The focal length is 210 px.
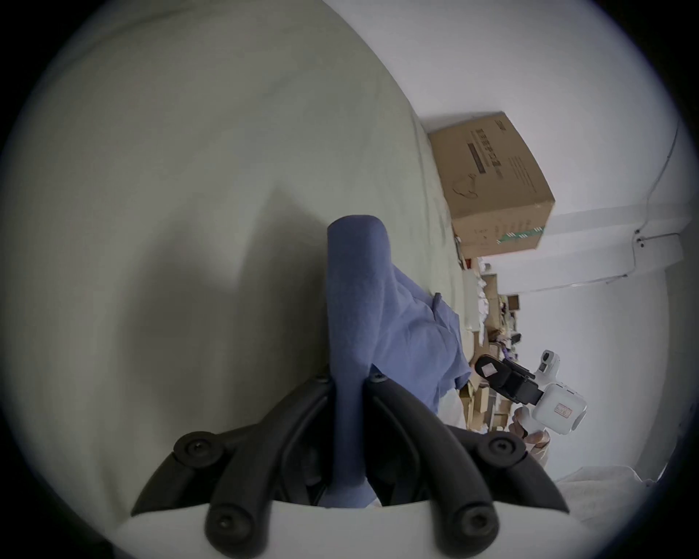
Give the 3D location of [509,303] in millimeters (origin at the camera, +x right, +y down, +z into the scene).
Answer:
(2074, 301, 2170)

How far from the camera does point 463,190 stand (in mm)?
771

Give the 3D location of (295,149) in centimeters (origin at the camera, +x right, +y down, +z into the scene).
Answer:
(-3.9, -9.5, 12.7)

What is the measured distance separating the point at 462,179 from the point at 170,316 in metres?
1.043

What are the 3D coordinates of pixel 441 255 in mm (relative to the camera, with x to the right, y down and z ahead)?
(224, -61, 472)

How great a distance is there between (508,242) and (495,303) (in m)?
0.877

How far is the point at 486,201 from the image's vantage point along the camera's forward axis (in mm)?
702

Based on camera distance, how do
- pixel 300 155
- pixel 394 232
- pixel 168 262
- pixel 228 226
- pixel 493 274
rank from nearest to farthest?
pixel 168 262 < pixel 228 226 < pixel 300 155 < pixel 394 232 < pixel 493 274

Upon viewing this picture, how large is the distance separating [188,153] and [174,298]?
69mm

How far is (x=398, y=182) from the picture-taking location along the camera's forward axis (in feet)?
0.954

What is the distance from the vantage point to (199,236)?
74mm

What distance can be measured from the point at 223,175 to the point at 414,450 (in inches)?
5.44

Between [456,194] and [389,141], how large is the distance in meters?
0.649

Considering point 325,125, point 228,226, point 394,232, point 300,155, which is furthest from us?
point 394,232

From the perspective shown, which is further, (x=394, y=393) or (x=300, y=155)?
(x=300, y=155)

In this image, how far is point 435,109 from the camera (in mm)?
770

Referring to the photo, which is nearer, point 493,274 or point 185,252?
point 185,252

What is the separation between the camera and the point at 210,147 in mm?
77

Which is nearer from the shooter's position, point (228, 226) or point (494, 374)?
point (228, 226)

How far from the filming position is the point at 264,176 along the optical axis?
10.5cm

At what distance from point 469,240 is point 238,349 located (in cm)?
110.7

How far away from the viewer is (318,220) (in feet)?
0.455

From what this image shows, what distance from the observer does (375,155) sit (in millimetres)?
239
